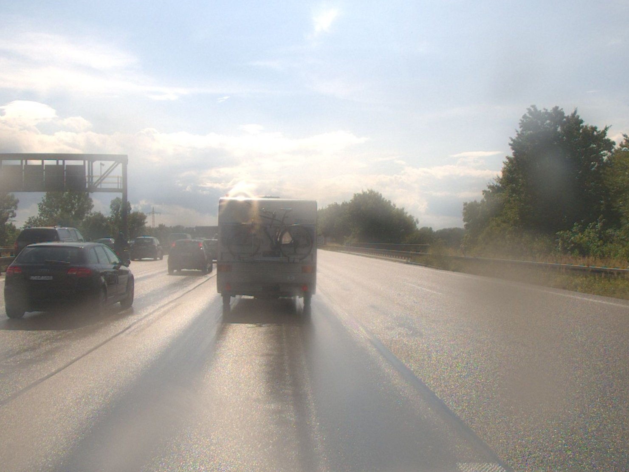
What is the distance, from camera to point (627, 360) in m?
9.12

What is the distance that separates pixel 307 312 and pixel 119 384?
24.5 ft

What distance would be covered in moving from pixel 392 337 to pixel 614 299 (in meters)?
10.9

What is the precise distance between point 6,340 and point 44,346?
27.5 inches

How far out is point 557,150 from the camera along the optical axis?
38.3 m

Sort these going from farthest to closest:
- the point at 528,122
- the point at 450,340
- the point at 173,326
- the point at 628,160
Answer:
the point at 528,122 > the point at 628,160 > the point at 173,326 > the point at 450,340

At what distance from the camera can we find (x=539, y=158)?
37885mm

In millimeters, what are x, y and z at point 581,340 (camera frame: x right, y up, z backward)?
(4183, -1563, -10948)

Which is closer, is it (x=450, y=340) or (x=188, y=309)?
(x=450, y=340)

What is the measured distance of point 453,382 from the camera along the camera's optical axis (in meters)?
7.40

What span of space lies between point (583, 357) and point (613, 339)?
2044 mm

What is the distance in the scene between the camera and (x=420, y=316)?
14.3 m

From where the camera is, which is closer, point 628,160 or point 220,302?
point 220,302

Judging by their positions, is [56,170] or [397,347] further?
[56,170]

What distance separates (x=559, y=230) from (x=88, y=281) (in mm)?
30295

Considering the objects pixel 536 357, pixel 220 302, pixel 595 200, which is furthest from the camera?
pixel 595 200

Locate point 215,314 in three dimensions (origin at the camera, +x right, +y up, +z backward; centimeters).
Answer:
(-205, -155, -1413)

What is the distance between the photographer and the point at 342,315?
14.0m

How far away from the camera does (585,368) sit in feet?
27.9

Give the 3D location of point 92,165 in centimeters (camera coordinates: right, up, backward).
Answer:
(-1826, 557, -5583)

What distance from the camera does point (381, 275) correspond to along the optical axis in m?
30.9

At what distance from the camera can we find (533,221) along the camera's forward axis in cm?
3814

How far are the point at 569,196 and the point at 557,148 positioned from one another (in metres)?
4.24
